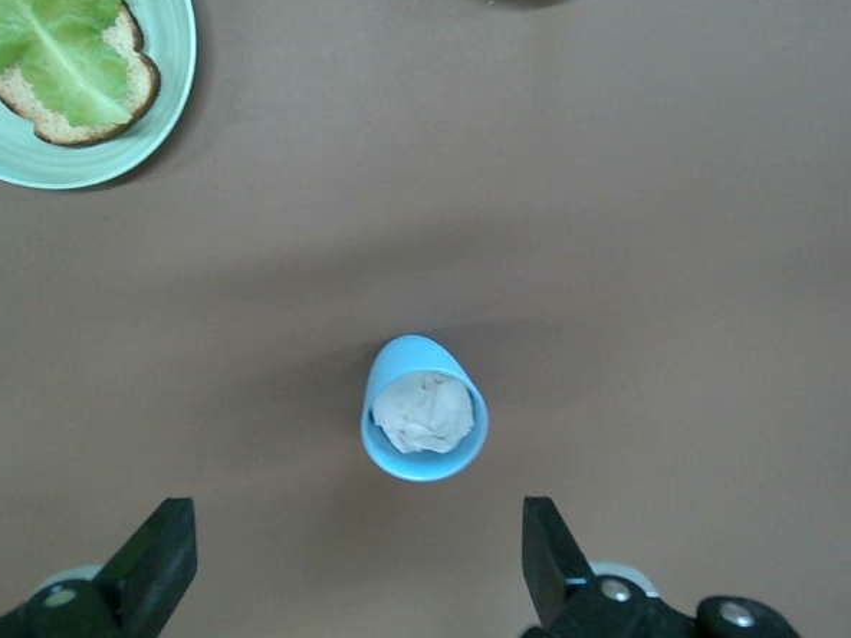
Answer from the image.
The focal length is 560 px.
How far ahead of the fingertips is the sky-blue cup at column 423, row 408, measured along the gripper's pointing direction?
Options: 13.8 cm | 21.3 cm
21.3 cm
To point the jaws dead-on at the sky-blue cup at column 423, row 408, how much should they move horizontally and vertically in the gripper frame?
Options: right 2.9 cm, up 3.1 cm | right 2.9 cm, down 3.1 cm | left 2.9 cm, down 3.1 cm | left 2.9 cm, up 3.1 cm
right 2.9 cm, down 3.1 cm
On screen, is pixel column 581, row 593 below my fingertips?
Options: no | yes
yes
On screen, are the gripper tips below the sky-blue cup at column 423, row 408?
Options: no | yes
yes
